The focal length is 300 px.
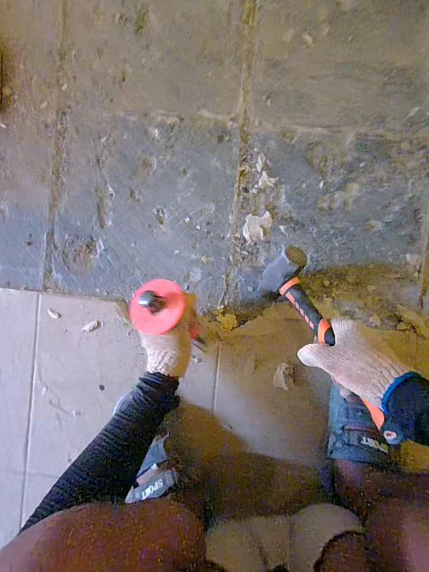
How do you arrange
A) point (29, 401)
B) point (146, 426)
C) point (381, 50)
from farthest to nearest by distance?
point (29, 401) > point (381, 50) > point (146, 426)

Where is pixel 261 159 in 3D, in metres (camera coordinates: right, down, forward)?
(0.082, -0.219, 0.504)

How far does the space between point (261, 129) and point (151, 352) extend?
40.8 centimetres

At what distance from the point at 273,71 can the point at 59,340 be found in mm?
601

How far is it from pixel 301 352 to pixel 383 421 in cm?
12.7

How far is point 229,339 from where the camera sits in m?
0.531

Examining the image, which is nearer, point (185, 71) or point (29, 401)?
point (185, 71)

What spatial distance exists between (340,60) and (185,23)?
27.3cm

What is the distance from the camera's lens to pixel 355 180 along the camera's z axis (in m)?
0.493

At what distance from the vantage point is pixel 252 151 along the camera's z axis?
0.506 m

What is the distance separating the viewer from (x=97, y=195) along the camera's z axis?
21.34 inches

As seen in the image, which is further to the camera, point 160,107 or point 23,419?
point 23,419

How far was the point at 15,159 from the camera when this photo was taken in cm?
55.1

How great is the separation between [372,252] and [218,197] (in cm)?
28.3

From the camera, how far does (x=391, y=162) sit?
47.9 centimetres

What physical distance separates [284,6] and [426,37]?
0.788 feet

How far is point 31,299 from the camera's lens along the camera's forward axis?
562mm

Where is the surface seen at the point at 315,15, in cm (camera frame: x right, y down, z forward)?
(16.9, -45.3, 47.5)

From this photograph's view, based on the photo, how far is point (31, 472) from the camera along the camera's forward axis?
573 mm

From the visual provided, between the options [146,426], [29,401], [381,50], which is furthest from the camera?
[29,401]

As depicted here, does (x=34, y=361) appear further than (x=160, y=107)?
Yes

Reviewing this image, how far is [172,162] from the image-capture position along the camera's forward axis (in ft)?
1.715

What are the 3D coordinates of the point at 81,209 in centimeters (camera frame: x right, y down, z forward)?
(-24.1, -14.0, 54.7)
